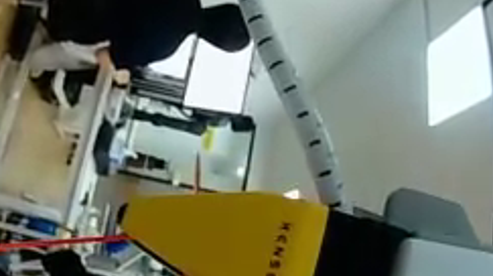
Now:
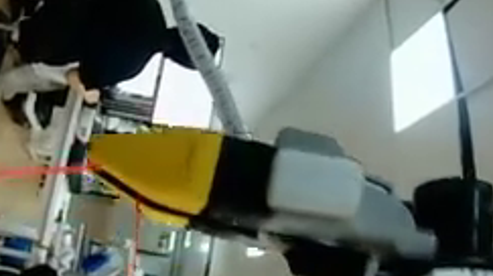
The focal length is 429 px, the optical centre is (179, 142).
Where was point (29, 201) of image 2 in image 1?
[56, 176]
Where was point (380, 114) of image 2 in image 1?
[414, 107]
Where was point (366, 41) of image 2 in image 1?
[402, 31]
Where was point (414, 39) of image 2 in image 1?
[452, 32]
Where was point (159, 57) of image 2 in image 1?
[193, 39]
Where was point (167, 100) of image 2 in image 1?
[199, 82]
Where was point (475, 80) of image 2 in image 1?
out of view
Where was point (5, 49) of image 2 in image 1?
[33, 26]
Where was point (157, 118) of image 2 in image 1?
[188, 101]
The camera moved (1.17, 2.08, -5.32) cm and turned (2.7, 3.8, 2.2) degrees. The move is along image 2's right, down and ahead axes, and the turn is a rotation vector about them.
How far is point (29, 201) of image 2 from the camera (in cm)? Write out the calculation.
Match in image 1: (56, 176)
Lens distortion: too large to triangulate
Depth ~ 418.4 cm
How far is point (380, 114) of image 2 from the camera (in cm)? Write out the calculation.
Match in image 1: (414, 107)
Lens distortion: too large to triangulate
Depth ~ 276.0 cm
